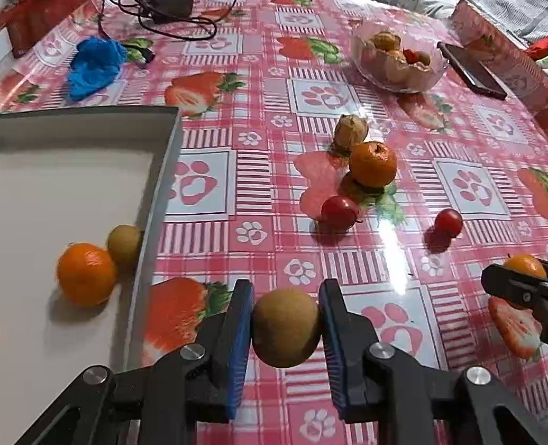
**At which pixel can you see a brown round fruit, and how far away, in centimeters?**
(286, 327), 10.0 cm

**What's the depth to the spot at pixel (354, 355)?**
Depth: 7.7 cm.

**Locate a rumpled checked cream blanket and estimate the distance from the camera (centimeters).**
I can't answer that: there isn't a rumpled checked cream blanket in the photo.

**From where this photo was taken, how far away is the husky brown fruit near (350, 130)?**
Estimated at 25.6 cm.

